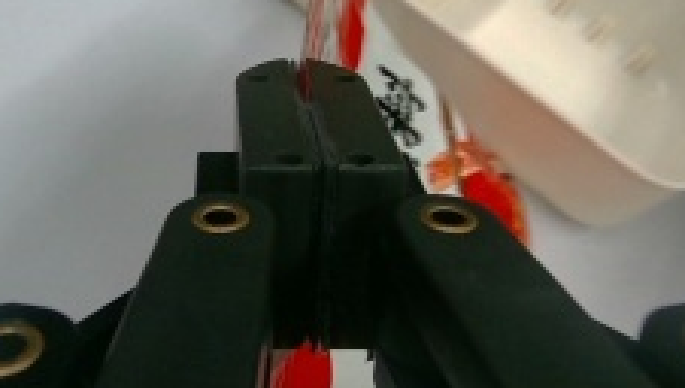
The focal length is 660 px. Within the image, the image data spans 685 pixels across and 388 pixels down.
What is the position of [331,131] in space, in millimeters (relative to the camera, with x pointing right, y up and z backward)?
(-2, 9, -97)

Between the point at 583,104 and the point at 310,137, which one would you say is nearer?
the point at 310,137

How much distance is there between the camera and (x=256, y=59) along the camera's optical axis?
0.299m

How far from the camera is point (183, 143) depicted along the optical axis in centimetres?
26.4

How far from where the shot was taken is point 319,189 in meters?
0.089

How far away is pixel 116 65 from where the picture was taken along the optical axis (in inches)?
10.66

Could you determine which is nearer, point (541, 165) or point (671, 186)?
point (671, 186)

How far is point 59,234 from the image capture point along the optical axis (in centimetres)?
22.7

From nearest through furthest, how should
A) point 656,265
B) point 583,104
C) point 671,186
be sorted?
point 671,186 < point 656,265 < point 583,104

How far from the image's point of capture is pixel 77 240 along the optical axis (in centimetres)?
22.9

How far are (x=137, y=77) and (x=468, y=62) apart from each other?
5.45 inches

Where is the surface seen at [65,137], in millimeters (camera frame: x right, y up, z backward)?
(-109, 22, -246)

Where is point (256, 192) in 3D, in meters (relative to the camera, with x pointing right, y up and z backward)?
(-0.012, 0.000, -0.087)

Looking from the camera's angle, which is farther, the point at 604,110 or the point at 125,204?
the point at 604,110

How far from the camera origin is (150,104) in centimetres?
26.7

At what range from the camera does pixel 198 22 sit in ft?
0.977

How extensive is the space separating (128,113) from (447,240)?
0.699ft

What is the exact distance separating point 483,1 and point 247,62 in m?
0.146

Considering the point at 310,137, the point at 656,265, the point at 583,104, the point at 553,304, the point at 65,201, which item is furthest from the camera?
the point at 583,104

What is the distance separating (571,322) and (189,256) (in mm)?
39

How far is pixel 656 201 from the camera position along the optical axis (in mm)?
279

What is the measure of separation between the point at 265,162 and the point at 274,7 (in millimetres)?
248
